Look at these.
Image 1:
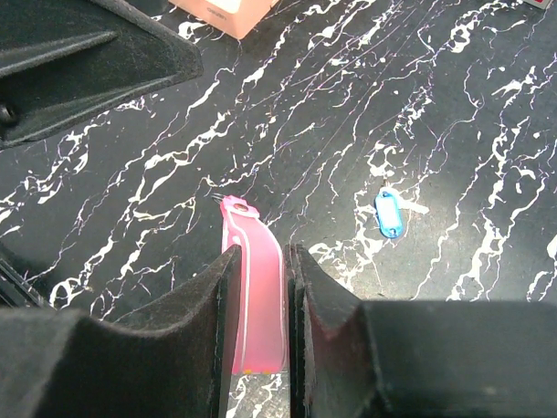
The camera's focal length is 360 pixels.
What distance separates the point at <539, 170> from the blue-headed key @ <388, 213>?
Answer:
16.5 cm.
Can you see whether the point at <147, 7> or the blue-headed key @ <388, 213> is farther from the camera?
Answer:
The blue-headed key @ <388, 213>.
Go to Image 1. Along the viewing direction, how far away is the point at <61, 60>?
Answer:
12.5 cm.
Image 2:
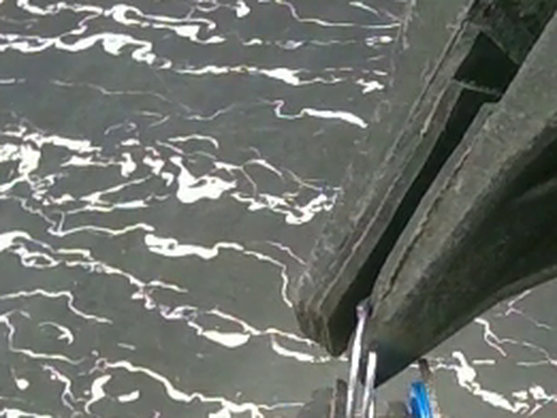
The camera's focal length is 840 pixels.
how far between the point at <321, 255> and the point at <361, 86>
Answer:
50.6 cm.
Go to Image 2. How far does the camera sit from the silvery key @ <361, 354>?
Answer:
12.8 cm.
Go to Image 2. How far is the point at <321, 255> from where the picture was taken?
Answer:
13.5 cm.
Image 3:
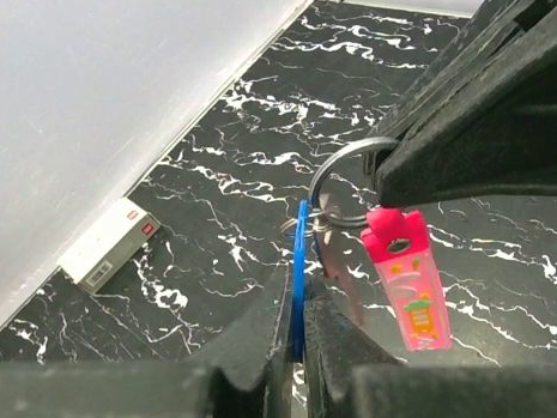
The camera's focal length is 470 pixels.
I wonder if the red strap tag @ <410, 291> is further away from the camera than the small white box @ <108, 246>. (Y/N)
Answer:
N.
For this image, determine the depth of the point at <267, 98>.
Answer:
68.0 cm.
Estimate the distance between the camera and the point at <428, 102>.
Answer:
10.8 cm.
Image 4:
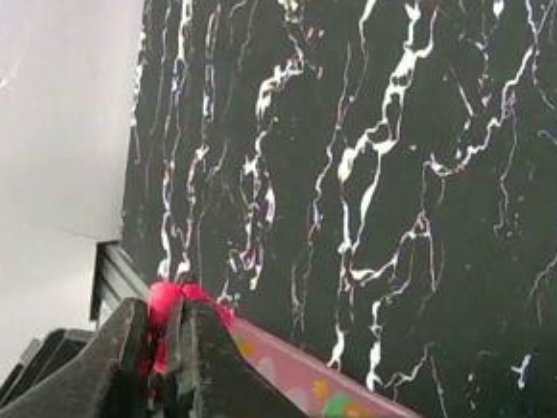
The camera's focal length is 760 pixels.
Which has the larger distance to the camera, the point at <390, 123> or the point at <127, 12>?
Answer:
The point at <127, 12>.
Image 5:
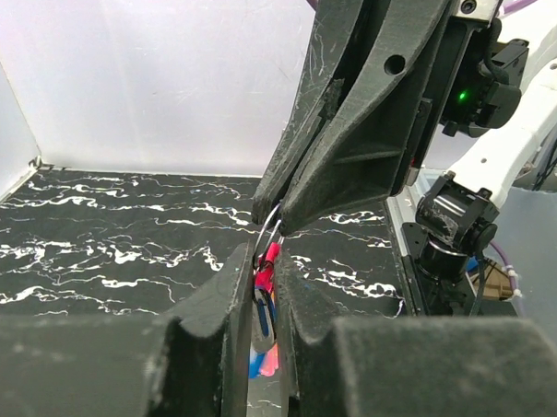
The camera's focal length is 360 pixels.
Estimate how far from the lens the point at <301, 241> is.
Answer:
58.3 cm.
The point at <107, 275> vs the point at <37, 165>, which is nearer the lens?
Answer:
The point at <107, 275>.
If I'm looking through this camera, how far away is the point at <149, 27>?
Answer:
61.3 cm.
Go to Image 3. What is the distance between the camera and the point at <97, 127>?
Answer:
62.7 cm.
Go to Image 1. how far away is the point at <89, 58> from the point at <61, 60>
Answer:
0.9 cm.
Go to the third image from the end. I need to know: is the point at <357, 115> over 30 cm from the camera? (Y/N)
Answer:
Y.
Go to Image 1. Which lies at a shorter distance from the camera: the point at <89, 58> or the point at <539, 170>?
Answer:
The point at <89, 58>.
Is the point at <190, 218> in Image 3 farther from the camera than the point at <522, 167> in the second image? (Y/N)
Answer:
Y.
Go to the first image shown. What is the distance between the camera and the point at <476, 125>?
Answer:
38.9 cm.
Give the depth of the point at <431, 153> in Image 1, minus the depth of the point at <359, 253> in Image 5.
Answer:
-17.7 cm.
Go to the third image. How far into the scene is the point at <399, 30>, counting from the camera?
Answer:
67.6 cm.
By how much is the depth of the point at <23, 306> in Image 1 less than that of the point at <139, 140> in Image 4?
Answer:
35.4 cm.
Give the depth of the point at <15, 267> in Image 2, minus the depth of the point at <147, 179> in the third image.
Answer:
-9.5 cm.
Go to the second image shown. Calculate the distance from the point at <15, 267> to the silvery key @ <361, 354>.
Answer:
47.2 cm.
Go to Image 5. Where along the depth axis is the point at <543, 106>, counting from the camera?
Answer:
40.3 cm.
